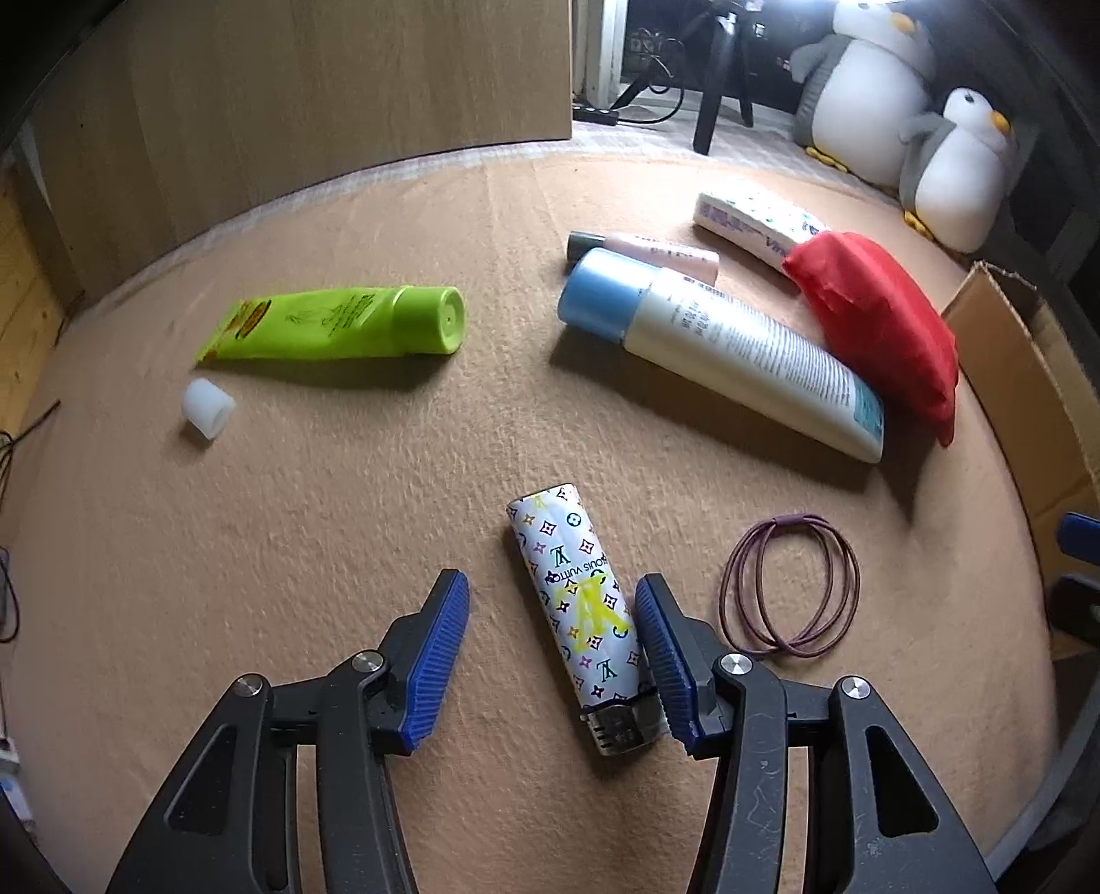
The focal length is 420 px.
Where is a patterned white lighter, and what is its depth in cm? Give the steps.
Location: (577, 606)
Edge pixels: (552, 633), (628, 604)
Size in the image = sqrt((628 - 552)^2 + (633 - 604)^2) = 81 px
Real size ≈ 2.2 cm
Distance from the camera = focal length * real size / size in the image = 420 * 2.2 / 81 = 11.4 cm
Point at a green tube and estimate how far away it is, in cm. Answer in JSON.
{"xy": [337, 322], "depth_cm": 15.5}
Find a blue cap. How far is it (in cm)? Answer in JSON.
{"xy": [605, 293], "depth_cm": 14.6}
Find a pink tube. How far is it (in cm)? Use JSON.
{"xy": [654, 250], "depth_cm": 17.0}
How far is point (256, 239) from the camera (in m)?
0.220
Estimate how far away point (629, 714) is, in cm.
10.0
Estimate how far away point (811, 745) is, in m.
0.061
